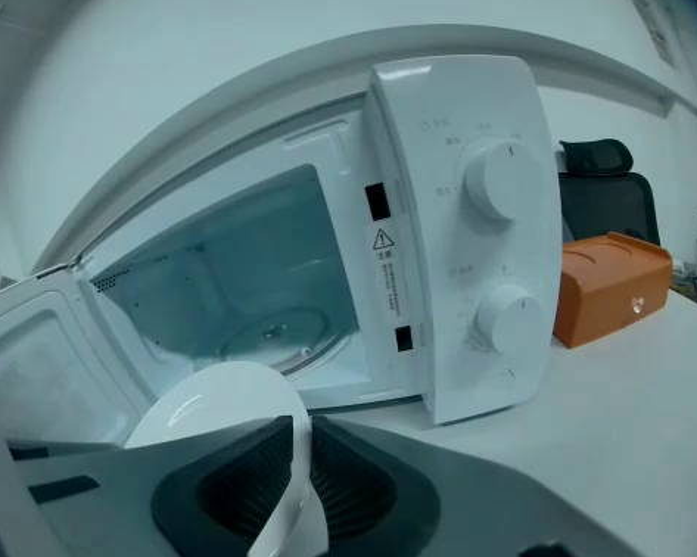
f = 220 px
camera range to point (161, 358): 0.236 m
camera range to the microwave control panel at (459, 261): 0.120 m
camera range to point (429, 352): 0.147 m
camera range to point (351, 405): 0.216 m
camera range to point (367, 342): 0.174 m
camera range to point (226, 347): 0.306 m
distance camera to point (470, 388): 0.148 m
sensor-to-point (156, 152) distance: 0.122 m
